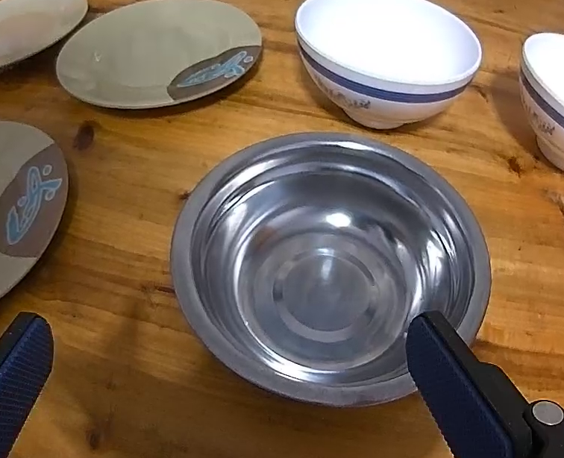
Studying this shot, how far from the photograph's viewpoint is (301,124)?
0.919 ft

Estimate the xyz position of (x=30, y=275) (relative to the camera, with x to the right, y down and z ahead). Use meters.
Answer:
(-0.126, 0.026, 0.207)

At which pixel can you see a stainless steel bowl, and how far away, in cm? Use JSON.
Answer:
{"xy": [330, 267], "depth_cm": 21.6}

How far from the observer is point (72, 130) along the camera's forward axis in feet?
0.886

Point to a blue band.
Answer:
[400, 96]

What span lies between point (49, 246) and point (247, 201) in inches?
4.25

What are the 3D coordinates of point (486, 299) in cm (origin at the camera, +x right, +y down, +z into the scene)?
(8.0, 2.9, 16.6)

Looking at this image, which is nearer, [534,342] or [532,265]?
[534,342]

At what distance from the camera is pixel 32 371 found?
0.091 m

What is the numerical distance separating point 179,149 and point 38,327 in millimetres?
182

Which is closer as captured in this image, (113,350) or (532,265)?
(113,350)

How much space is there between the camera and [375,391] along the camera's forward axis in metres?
0.144

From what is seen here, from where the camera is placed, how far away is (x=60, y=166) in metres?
0.233

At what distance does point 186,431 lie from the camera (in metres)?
0.171

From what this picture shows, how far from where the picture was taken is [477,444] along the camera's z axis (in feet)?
0.255

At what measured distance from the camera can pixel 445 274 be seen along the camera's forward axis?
0.191 meters

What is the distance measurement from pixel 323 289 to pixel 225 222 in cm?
5.4

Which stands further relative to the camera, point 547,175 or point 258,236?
point 547,175

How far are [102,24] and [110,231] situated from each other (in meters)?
0.199
